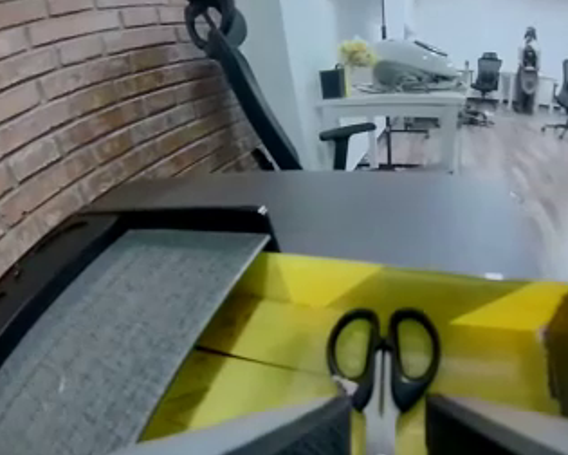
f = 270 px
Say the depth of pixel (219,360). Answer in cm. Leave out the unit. 17.1
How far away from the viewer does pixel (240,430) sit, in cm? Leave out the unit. 7.0
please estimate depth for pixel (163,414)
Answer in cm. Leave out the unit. 14.8
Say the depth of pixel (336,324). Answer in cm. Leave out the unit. 16.0
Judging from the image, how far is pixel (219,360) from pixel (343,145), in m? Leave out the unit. 1.139
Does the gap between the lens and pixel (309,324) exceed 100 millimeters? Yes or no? Yes
